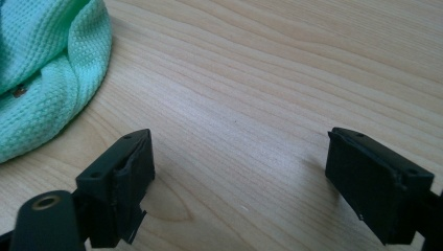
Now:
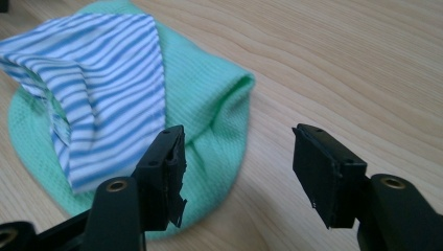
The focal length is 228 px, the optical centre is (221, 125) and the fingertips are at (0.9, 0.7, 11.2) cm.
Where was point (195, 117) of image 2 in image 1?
[34, 40]
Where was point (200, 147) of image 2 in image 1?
[45, 74]
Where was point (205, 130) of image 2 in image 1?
[56, 58]
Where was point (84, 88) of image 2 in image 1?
out of view
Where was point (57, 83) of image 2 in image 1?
out of view
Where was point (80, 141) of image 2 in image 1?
out of view
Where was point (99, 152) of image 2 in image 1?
out of view
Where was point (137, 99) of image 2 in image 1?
out of view
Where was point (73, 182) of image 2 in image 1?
out of view
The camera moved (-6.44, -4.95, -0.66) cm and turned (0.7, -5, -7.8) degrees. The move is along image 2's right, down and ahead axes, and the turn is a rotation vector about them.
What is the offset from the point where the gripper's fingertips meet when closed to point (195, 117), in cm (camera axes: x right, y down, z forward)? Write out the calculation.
Match in image 1: (34, 40)
Lens distortion: small
Without the rotation = (34, 40) rotated by (-0.7, 5, 7.8) degrees = (78, 27)
Disparity in x = 78 − 195 = -117 px
Pixels from centre = 78 − 221 = -143 px
Depth = (focal length × move right − pixels from centre × move ahead) / disparity = (228 × (-6.44) − (-143) × (-0.66)) / (-117) = (-1468.32 − 94.38) / (-117) = -1562.7 / (-117) = 13.4 cm
Right of the camera = (x − centre x) × depth / focal length = (195 − 221) × 13.4 / 228 = -1.5 cm
Down from the camera = (y − centre y) × depth / focal length = (117 − 125) × 13.4 / 228 = -0.5 cm
From the fingertips = (right, down, depth) − fingertips = (-1.5, -0.5, 13.4) − (0.9, 0.7, 11.2) = (-2.4, -1.2, 2.2) cm
Would closing now pinch that exact spot? no
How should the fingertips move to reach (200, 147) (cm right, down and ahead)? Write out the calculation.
Match in image 1: (45, 74)
Lens distortion: small
Without the rotation = (45, 74) rotated by (-0.7, 5, 7.8) degrees = (83, 59)
Disparity in x = 83 − 200 = -117 px
Pixels from centre = 83 − 221 = -138 px
Depth = (focal length × move right − pixels from centre × move ahead) / disparity = (228 × (-6.44) − (-138) × (-0.66)) / (-117) = (-1468.32 − 91.08) / (-117) = -1559.4 / (-117) = 13.3 cm
Right of the camera = (x − centre x) × depth / focal length = (200 − 221) × 13.3 / 228 = -1.2 cm
Down from the camera = (y − centre y) × depth / focal length = (147 − 125) × 13.3 / 228 = 1.3 cm
From the fingertips = (right, down, depth) − fingertips = (-1.2, 1.3, 13.3) − (0.9, 0.7, 11.2) = (-2.1, 0.6, 2.1) cm
Would closing now pinch that exact spot? no
